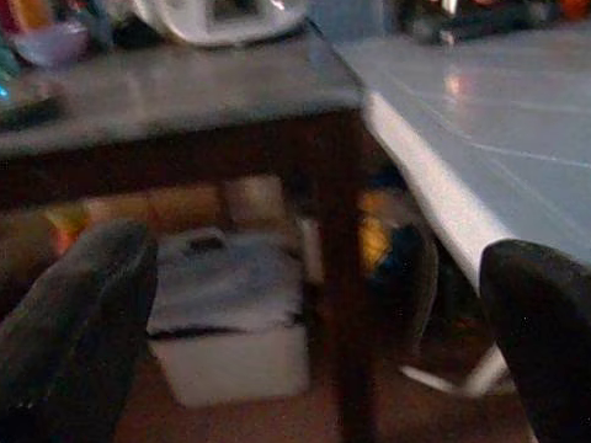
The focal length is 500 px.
depth of the spot at pixel 37,48 ... 36.5 in
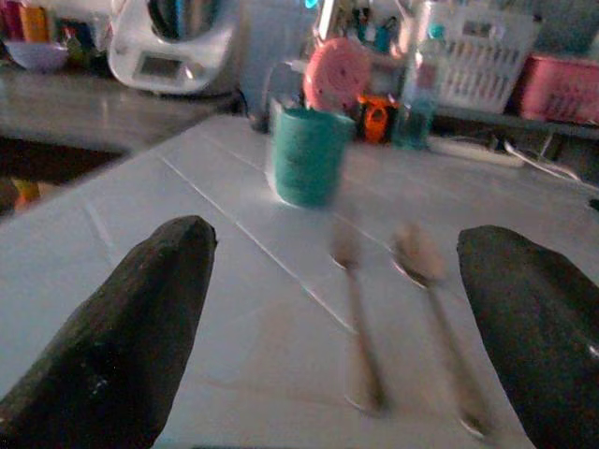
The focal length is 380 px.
depth of the spot at pixel 245,421 ... 6.5 in
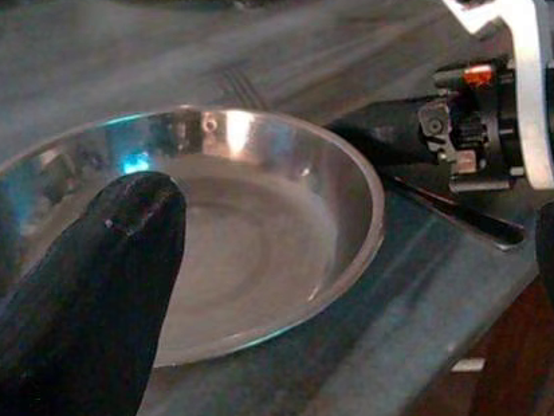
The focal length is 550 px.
depth of the spot at pixel 290,243 ... 9.2 in
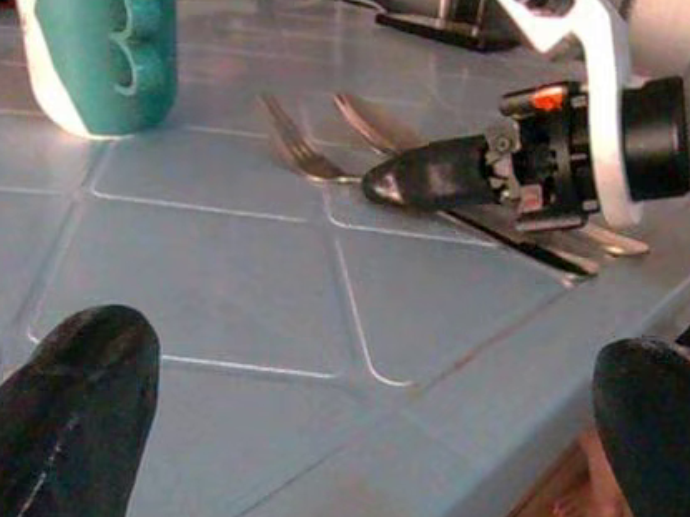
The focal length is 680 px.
depth of the spot at pixel 185,466 ... 6.4 in
